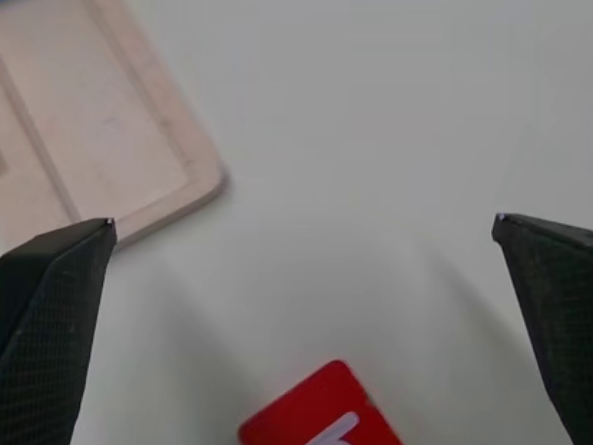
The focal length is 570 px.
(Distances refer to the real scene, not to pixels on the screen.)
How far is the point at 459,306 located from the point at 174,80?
4.07 inches

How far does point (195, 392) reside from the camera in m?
0.138

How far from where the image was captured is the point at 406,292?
15.6cm

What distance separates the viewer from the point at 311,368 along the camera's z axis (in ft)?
0.473

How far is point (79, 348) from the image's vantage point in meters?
0.082

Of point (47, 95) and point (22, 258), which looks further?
point (47, 95)

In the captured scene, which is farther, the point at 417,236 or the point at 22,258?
the point at 417,236

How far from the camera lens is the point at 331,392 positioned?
0.140 meters

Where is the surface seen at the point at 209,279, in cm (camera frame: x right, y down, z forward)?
(-2.3, 1.5, 14.9)

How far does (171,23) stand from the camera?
0.561 feet

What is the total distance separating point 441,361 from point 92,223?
9.5cm

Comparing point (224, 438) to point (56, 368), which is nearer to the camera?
point (56, 368)

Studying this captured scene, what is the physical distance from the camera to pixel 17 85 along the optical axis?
15.6cm

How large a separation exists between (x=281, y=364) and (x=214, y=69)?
88 mm

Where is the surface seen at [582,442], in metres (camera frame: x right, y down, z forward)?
(0.038, 0.030, 0.081)

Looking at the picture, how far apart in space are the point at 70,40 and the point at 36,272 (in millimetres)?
117

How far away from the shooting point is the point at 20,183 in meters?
0.148

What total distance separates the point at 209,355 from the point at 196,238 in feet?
0.102

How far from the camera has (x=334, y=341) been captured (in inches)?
5.82

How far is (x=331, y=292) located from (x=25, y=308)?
98mm

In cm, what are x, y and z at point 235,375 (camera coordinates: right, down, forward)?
(-1.5, 3.7, 14.1)
